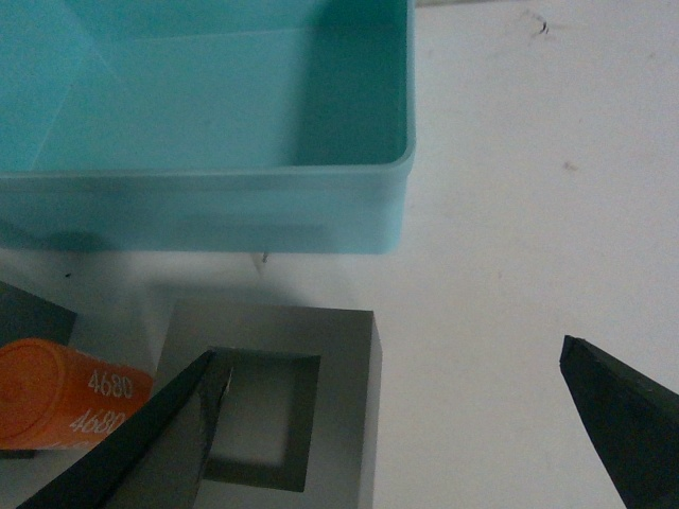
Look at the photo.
If the camera had to face away from the box seen at (168, 124), which way would it rotate, left or right? -> right
Imagine arms parked at each side of the frame. Which arm, left or right, would need to stretch less to reach the orange cylinder seen at (65, 398)? -> left
